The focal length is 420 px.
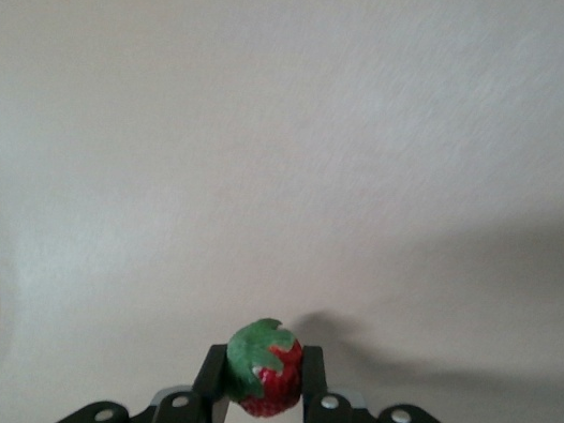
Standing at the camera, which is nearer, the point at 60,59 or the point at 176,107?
the point at 176,107

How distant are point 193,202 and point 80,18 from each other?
0.120 meters

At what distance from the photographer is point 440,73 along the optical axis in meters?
0.138

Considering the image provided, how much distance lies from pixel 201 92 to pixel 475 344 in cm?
15.1

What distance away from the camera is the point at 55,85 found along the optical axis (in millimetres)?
239

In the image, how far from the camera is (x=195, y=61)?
0.187 meters

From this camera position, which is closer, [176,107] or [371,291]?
[371,291]

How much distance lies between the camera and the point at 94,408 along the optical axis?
111mm

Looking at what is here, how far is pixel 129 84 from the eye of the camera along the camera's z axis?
0.687 ft

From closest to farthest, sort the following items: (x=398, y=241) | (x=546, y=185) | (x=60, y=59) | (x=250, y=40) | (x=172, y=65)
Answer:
(x=546, y=185)
(x=398, y=241)
(x=250, y=40)
(x=172, y=65)
(x=60, y=59)

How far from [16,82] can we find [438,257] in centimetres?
26.2

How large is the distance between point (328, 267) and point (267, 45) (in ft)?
0.304

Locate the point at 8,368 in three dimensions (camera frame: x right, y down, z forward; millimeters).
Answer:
(-194, 112, 296)

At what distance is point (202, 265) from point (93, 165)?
0.288 feet

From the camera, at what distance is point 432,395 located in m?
0.148

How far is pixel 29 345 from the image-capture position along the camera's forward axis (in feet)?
0.913

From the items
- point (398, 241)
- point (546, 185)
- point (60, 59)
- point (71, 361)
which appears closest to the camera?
point (546, 185)

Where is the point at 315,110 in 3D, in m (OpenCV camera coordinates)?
(0.013, -0.039, 0.161)

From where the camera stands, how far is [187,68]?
0.190 m

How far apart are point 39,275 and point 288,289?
7.13 inches

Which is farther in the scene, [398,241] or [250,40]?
[250,40]

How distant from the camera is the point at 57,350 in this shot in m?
0.262

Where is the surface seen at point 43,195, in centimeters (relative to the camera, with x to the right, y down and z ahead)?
(-14.4, -1.0, 25.4)
